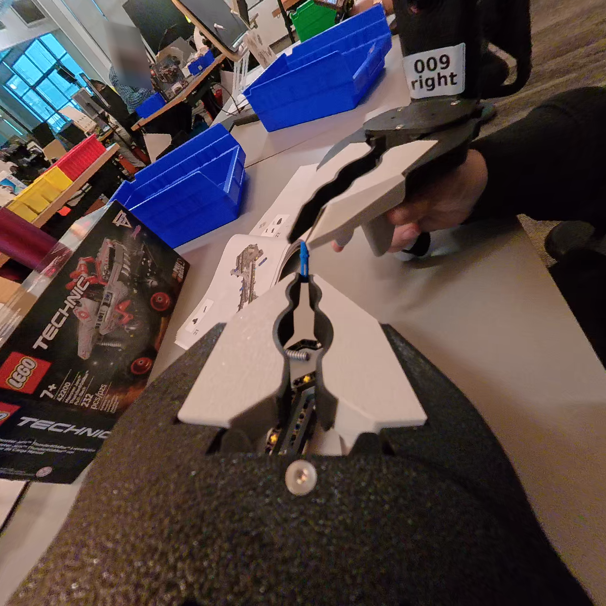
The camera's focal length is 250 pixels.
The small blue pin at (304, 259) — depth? approx. 0.145 metres
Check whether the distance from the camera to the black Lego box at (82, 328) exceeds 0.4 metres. no
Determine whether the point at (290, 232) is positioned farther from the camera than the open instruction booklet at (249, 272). no
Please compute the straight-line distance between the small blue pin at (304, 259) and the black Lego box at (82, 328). approx. 0.280 metres
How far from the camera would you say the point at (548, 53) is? approx. 1.609 metres
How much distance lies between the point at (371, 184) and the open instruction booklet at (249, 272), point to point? approx. 0.229 metres
